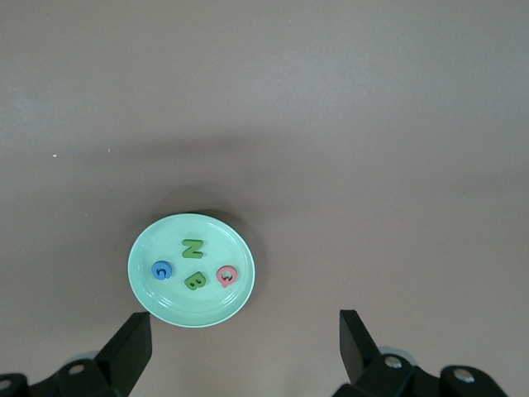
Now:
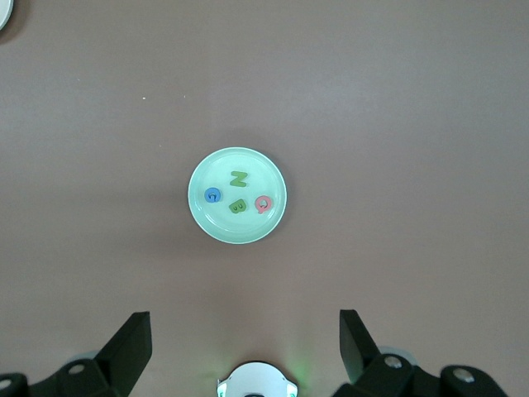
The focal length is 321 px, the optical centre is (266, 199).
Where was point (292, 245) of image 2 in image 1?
[268, 318]
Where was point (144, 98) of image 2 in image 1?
[55, 156]
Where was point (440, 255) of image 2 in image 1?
[449, 314]
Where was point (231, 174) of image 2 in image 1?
[183, 243]
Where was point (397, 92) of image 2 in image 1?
[389, 123]
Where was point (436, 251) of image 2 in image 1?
[443, 309]
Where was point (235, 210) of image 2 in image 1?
[192, 286]
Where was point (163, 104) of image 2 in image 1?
[81, 162]
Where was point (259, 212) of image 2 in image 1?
[224, 285]
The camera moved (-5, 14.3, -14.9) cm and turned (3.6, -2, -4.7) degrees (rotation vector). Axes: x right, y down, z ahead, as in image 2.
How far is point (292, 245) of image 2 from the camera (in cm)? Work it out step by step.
In image 1: (268, 318)
Lens distortion: small
With the camera's turn undone = (268, 318) rotated by (-3.6, 2, 4.7) degrees = (269, 342)
Parallax in y = 342 - 245 = 97 px
Pixels from centre = 342 - 199 = 143 px
Depth = (focal length * move down - pixels from centre * move ahead) / parallax = (321 * 14.3 - 143 * (-14.9)) / 97 = (4590.3 - (-2130.7)) / 97 = 6721 / 97 = 69.3 cm
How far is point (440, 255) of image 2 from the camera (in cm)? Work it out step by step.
In image 1: (449, 314)
Lens distortion: small
With the camera's turn undone = (449, 314) rotated by (-3.6, 2, 4.7) degrees = (458, 356)
Parallax in y = 356 - 255 = 101 px
Pixels from centre = 356 - 199 = 157 px
Depth = (focal length * move down - pixels from centre * move ahead) / parallax = (321 * 14.3 - 157 * (-14.9)) / 101 = (4590.3 - (-2339.3)) / 101 = 6929.6 / 101 = 68.6 cm
